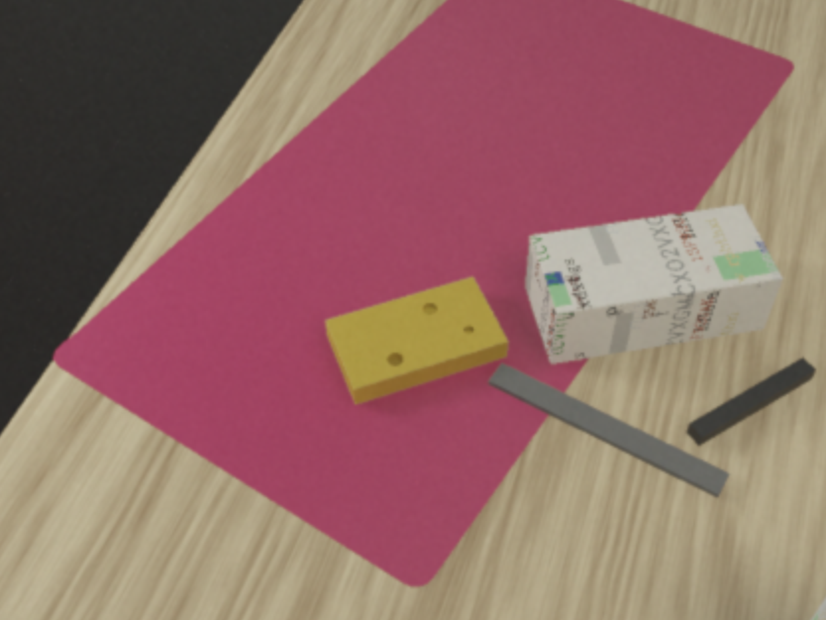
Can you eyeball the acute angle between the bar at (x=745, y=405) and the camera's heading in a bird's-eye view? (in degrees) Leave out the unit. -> 60
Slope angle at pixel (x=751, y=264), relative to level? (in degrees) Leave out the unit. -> 0
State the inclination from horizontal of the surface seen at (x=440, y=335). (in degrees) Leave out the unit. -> 0
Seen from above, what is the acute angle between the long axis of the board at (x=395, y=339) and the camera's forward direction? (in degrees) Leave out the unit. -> 71
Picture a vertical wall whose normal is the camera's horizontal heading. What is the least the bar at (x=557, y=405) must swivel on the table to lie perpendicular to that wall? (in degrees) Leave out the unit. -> 56
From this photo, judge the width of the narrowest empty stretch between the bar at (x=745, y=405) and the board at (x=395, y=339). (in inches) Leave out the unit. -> 4.0
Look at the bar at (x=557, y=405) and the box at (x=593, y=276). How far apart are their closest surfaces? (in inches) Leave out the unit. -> 0.6
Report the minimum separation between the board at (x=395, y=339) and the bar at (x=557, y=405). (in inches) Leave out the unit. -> 0.2
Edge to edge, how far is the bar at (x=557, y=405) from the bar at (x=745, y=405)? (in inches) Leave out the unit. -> 0.4
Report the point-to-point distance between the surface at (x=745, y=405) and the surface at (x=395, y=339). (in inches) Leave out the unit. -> 7.3
